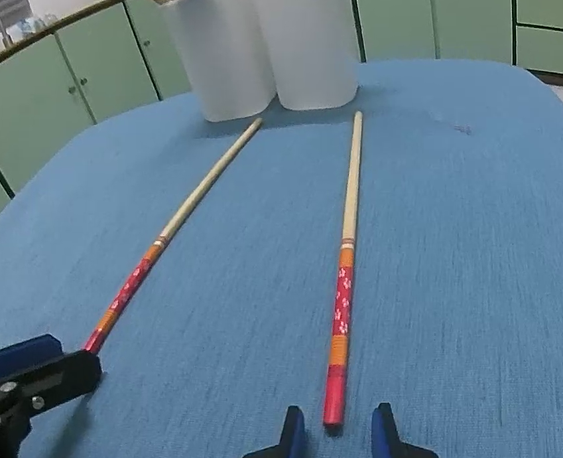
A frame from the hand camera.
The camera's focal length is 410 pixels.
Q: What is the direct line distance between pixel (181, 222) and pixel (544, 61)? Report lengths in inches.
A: About 77.4 inches, straight-line.
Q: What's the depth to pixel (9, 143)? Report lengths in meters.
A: About 1.283 meters.
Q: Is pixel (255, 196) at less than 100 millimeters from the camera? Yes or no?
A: no
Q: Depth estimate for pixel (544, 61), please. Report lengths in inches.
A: That's 59.6 inches.
